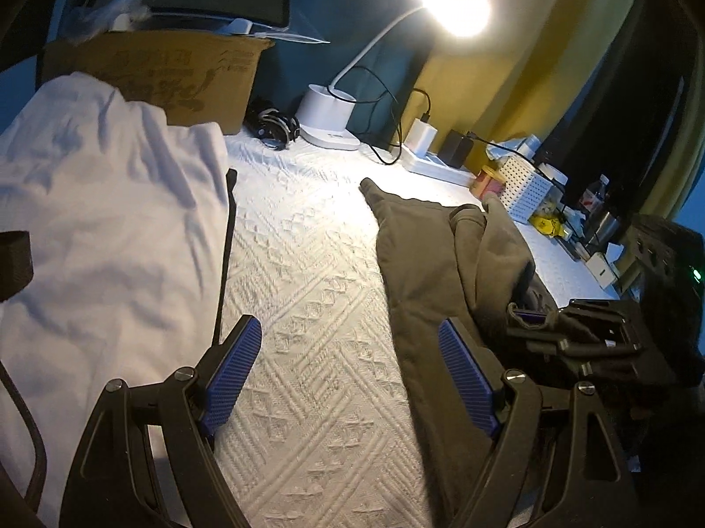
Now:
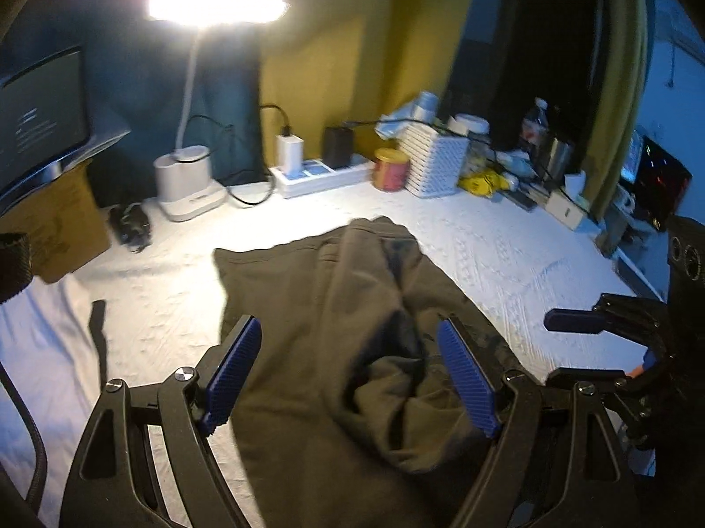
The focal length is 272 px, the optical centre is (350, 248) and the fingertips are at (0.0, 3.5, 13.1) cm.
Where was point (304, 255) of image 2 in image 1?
[441, 213]
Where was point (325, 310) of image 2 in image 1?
[480, 248]
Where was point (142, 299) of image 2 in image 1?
[284, 187]
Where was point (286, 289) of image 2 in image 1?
[431, 231]
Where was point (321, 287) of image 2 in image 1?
[469, 235]
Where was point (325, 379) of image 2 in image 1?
[485, 297]
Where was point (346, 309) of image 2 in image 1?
[498, 252]
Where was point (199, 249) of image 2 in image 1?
[342, 173]
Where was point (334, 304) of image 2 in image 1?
[490, 245]
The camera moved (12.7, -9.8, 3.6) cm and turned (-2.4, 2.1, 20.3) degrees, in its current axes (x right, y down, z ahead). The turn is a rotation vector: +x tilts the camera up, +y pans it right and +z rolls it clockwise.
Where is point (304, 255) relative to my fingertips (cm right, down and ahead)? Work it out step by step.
Match in image 1: (441, 213)
Lens distortion: small
With the camera's turn undone = (441, 213) rotated by (2.4, -2.1, -20.3) degrees = (411, 174)
Disparity in x = 411 − 304 = 107 px
Pixels from centre = 411 − 350 = 61 px
Depth = (focal length × move right − pixels from centre × move ahead) ÷ disparity = (272 × 12.7 − 61 × 3.6) ÷ 107 = (3454.4 − 219.6) ÷ 107 = 3234.8 ÷ 107 = 30.2 cm
Right of the camera ≈ -5.3 cm
Down from the camera ≈ 0.7 cm
From the fingertips = (right, down, depth) − fingertips = (-5.3, 0.7, 30.2) − (0.0, 3.5, 13.1) = (-5.3, -2.8, 17.1) cm
Between the fingers? no
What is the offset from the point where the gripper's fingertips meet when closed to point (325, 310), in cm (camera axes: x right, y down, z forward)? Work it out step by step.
Match in image 1: (480, 248)
Lens distortion: too large to triangulate
Estimated depth ≈ 20.5 cm
Right of the camera = (x − centre x) × depth ÷ focal length = (325 − 350) × 20.5 ÷ 272 = -1.9 cm
Down from the camera = (y − centre y) × depth ÷ focal length = (310 − 248) × 20.5 ÷ 272 = 4.7 cm
From the fingertips = (right, down, depth) − fingertips = (-1.9, 4.7, 20.5) − (0.0, 3.5, 13.1) = (-1.9, 1.2, 7.4) cm
Between the fingers? no
